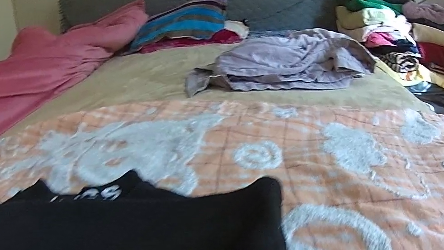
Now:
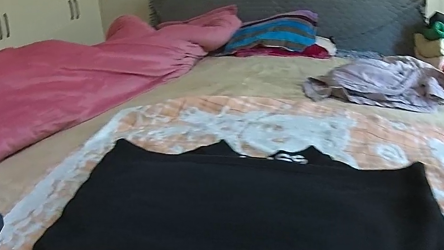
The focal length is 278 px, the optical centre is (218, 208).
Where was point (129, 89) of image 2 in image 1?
[14, 112]
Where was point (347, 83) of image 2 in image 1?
[232, 69]
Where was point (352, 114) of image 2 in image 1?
[228, 107]
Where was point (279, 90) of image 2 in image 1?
[158, 89]
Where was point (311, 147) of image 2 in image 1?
[131, 171]
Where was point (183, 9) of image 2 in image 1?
[91, 10]
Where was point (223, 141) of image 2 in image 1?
[44, 179]
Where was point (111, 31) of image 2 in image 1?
[14, 46]
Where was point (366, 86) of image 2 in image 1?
[256, 69]
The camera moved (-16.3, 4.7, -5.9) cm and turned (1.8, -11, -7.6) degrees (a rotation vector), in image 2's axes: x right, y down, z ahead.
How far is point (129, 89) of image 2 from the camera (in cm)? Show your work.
Same point in image 1: (14, 112)
Lens distortion: too large to triangulate
Depth ≈ 85.6 cm
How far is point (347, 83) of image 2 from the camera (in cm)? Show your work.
Same point in image 1: (232, 69)
Lens distortion: too large to triangulate
Depth ≈ 65.0 cm
